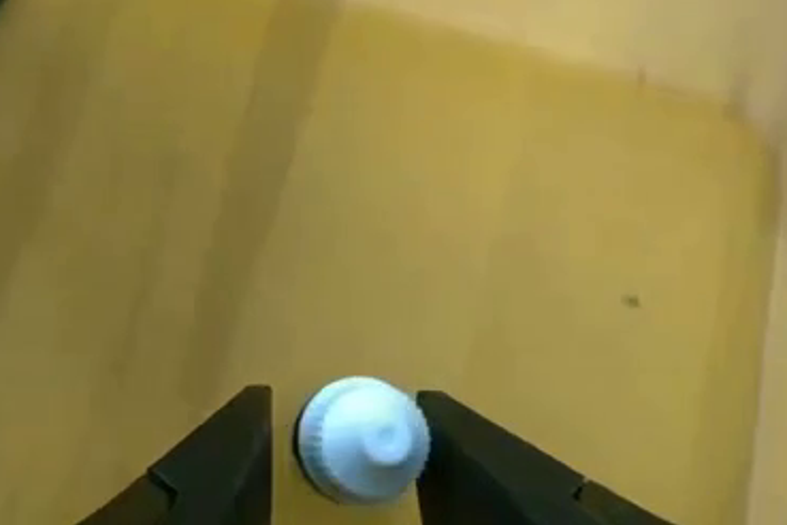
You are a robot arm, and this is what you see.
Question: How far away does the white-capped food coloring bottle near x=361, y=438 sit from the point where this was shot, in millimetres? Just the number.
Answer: 87

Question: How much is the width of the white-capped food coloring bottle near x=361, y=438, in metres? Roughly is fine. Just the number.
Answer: 0.02

